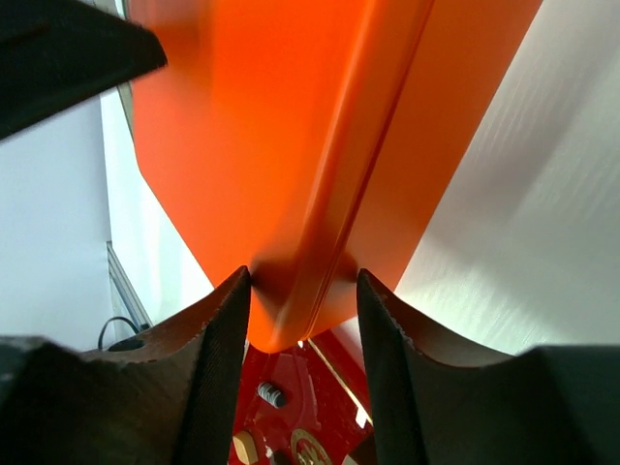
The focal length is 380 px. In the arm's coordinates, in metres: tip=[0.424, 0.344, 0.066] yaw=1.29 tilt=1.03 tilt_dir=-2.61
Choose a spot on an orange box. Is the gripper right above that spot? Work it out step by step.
Orange box: at (291, 144)
Going straight down, the gripper lands at: (304, 277)
Error right in the image ≈ 0.014 m, ignoring height (the point only appears left of the landing spot because of the viewpoint)
Error up in the image ≈ 0.052 m
Image right, in the arm's axes = (cos(yaw), sin(yaw)) = (cos(1.29), sin(1.29)) = (0.277, 0.961)
Image up, in the arm's axes = (-sin(yaw), cos(yaw)) = (-0.961, 0.277)
Move = error right · image right + error up · image up = 0.014 · (0.277, 0.961) + 0.052 · (-0.961, 0.277) = (-0.046, 0.028) m
New position = tip + move = (0.424, 0.344) + (-0.046, 0.028) = (0.378, 0.372) m
Distance to move = √((-0.046)² + 0.028²) = 0.054 m
Lined up (within 0.02 m)? 0.054 ≥ 0.02, so no
